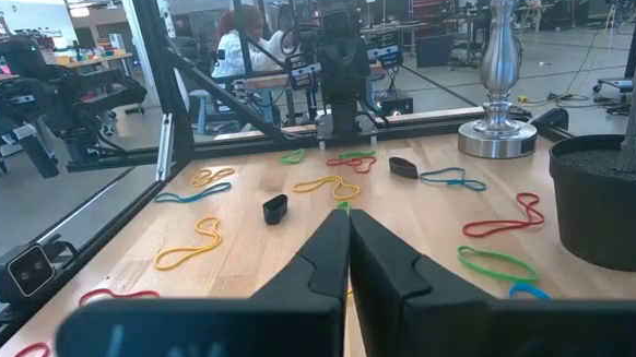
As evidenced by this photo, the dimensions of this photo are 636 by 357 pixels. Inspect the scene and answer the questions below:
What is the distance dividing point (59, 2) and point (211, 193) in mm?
4834

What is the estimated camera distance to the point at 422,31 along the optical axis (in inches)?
167.10

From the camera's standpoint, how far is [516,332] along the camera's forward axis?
1.41 inches

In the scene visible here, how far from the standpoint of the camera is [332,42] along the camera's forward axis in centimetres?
56.0

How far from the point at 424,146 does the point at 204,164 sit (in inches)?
17.56

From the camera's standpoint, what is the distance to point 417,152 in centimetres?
65.8

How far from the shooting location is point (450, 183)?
0.530 metres

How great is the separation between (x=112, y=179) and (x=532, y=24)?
17.812 feet

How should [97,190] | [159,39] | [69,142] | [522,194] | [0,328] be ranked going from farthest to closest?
[97,190] → [69,142] → [159,39] → [522,194] → [0,328]

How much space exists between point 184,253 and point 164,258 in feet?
0.079

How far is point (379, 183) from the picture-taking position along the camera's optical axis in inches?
22.05

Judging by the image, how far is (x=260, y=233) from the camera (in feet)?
1.532

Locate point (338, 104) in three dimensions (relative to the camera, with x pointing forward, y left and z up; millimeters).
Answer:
(723, -41, 151)

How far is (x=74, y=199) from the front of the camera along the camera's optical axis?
291.5 centimetres

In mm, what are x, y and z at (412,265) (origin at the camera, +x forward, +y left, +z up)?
(69, -18, -17)

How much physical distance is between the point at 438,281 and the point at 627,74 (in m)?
5.401

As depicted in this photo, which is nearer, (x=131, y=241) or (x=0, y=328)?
(x=0, y=328)

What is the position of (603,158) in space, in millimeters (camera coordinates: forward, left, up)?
(352, -284, 20)

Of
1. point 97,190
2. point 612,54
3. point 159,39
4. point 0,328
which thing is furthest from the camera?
point 612,54

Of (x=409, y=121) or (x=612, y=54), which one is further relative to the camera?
(x=612, y=54)

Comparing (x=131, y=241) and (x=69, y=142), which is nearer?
(x=131, y=241)

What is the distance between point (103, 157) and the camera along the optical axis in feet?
2.647

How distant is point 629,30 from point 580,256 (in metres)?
5.877
